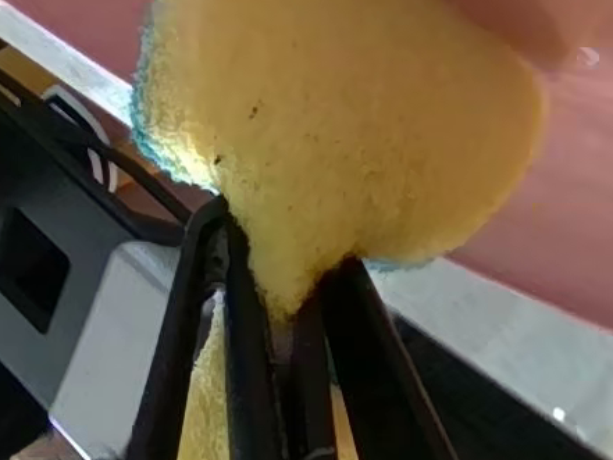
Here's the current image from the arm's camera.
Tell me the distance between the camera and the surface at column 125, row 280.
About 0.431 meters
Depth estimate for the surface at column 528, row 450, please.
About 0.430 meters
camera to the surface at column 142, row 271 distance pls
About 0.423 meters
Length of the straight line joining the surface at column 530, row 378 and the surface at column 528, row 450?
About 0.180 meters
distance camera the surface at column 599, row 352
About 0.245 meters
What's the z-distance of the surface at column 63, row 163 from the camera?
About 0.443 meters
